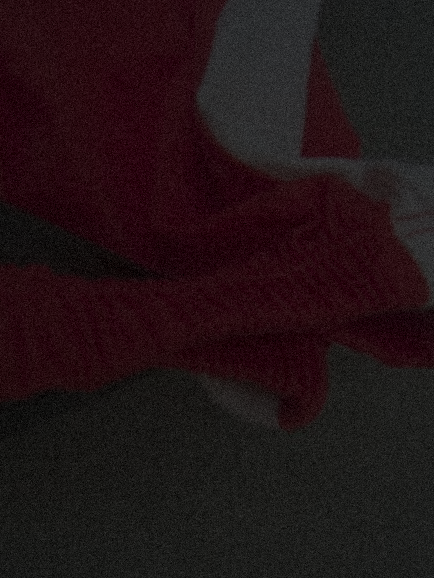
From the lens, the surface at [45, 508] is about 108 mm away.
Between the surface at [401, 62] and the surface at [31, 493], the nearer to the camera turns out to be the surface at [31, 493].
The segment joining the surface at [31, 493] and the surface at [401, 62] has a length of 230 mm.
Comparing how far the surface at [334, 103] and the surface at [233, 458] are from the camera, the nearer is the surface at [233, 458].
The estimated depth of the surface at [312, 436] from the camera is 152 mm.
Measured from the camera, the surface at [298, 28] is 166 mm away.
